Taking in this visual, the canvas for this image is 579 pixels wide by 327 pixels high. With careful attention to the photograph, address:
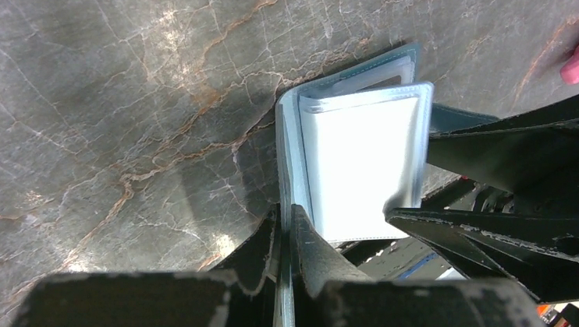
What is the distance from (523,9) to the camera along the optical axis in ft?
0.811

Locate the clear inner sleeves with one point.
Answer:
(360,167)

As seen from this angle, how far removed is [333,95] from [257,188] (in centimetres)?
6.0

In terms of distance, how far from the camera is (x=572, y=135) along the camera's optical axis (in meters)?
0.162

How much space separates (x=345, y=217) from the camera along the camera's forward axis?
196 mm

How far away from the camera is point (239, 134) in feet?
0.510

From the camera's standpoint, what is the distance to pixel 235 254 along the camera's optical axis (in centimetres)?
9.1

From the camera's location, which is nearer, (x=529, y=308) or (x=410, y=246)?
(x=529, y=308)

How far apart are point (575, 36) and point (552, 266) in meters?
0.281

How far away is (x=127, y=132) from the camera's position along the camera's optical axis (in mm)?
127

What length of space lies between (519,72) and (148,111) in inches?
11.94

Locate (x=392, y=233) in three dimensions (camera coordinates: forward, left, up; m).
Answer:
(0.202, -0.062, -0.042)

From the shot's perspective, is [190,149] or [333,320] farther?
[190,149]

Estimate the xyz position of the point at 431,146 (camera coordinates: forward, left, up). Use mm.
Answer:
(202, -85, 10)

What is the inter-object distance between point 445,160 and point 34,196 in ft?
0.677

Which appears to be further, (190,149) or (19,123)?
(190,149)

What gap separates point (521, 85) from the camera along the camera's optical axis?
0.301 metres

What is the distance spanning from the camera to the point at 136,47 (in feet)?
0.382
